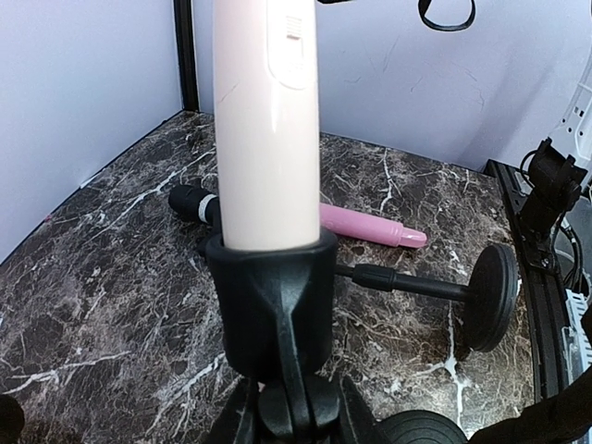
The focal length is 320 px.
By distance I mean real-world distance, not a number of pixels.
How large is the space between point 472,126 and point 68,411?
0.791 meters

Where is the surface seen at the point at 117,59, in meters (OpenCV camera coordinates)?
(-0.328, -0.315, 0.494)

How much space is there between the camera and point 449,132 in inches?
23.44

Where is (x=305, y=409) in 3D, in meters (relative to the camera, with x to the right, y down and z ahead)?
(0.004, 0.046, 0.069)

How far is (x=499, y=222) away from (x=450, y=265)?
0.509ft

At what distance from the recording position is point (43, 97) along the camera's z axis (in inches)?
14.51

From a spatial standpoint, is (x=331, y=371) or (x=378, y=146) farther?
(x=378, y=146)

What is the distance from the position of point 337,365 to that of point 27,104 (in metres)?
0.549

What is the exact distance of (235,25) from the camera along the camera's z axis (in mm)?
79

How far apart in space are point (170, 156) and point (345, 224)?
0.344 m

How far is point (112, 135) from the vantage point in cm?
54.8

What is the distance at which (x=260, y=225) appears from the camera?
9.0 cm

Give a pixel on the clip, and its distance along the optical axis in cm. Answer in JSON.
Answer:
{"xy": [270, 305], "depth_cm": 8.6}

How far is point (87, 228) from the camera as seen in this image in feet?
1.306

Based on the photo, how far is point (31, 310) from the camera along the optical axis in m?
0.291

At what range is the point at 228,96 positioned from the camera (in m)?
0.085

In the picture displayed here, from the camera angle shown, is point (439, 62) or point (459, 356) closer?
point (459, 356)
